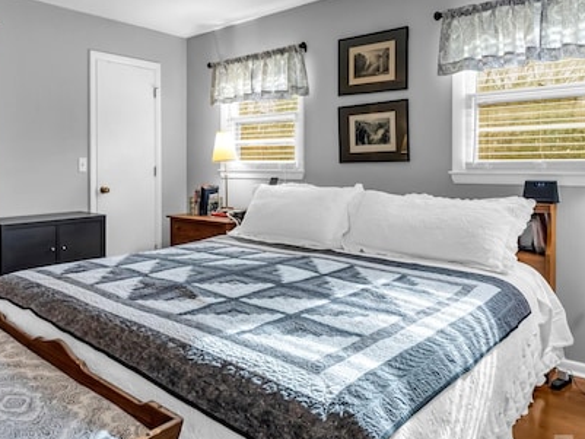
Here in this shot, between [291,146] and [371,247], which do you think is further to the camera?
[291,146]

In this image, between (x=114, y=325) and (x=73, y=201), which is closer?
(x=114, y=325)

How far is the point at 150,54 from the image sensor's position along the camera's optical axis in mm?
4323

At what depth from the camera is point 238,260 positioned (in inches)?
100

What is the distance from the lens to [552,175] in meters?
2.90

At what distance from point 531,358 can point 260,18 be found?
3.22m

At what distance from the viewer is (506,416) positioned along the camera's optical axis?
1909 millimetres

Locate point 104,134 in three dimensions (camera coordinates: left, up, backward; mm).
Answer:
(1638, 734, -3999)

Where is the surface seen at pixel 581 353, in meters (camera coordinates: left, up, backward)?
(-1.57, -0.72, -2.95)

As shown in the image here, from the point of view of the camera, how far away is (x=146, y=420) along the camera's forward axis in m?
1.23

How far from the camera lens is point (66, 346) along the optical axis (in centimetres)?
157

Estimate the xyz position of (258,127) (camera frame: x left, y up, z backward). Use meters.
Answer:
(0.31, 0.82, -4.25)

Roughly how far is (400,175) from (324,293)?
1.73 m

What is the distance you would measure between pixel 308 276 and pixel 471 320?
715 millimetres

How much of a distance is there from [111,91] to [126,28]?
61cm

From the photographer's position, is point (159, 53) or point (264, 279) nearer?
point (264, 279)

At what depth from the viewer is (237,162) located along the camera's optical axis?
14.4ft

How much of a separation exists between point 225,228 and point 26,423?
262cm

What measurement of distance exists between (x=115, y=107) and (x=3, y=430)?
11.1 feet

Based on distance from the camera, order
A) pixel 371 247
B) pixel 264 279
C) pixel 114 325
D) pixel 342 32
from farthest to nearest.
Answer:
1. pixel 342 32
2. pixel 371 247
3. pixel 264 279
4. pixel 114 325

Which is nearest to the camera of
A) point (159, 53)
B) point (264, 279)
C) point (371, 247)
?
point (264, 279)

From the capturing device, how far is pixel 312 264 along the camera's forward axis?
2.48 meters

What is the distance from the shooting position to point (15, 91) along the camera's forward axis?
334 centimetres
